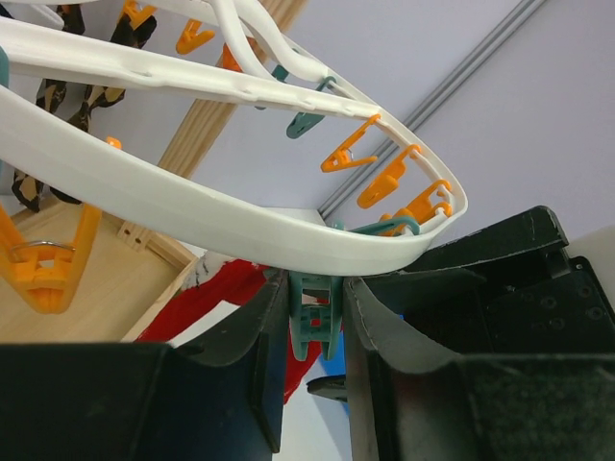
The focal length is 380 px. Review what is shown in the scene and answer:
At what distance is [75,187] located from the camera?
0.085m

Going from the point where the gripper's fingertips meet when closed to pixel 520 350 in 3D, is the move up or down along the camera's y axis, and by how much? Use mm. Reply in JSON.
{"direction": "down", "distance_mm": 34}

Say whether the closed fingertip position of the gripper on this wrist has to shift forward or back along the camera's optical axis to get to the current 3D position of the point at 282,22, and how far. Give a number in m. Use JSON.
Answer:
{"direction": "forward", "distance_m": 0.256}

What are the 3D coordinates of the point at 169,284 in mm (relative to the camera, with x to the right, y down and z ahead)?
(-245, 92, 643)

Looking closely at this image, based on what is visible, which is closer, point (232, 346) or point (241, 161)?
point (232, 346)

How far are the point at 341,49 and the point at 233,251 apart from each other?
63.8 centimetres

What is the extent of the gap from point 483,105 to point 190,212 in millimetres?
898

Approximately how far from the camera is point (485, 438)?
32mm

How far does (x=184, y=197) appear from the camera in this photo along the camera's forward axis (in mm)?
91

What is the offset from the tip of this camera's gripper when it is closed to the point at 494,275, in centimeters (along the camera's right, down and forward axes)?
(8.7, 0.2, 3.1)

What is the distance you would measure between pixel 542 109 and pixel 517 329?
0.769 m

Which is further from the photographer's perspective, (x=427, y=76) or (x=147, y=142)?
(x=427, y=76)

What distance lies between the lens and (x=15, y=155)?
82mm

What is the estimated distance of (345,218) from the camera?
1086 mm

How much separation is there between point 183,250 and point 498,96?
73.4 cm

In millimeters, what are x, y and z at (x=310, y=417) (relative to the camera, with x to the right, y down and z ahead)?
(-3, 329, 659)

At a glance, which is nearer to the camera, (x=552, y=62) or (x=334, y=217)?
(x=552, y=62)

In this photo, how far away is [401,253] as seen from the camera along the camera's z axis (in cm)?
14.1

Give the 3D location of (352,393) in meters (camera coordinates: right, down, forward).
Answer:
(0.011, 0.045, 0.104)

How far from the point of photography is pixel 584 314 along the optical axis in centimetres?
15.2

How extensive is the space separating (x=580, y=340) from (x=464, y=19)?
2.525ft

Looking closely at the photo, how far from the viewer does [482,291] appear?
18.4 cm

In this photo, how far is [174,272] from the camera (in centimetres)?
65.9

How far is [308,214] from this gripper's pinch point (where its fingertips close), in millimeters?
916

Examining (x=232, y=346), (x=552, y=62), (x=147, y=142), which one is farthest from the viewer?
(x=552, y=62)

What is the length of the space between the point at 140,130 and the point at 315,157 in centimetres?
40.9

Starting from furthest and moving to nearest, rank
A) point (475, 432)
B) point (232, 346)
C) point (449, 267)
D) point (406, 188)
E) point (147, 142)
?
point (406, 188) → point (147, 142) → point (449, 267) → point (232, 346) → point (475, 432)
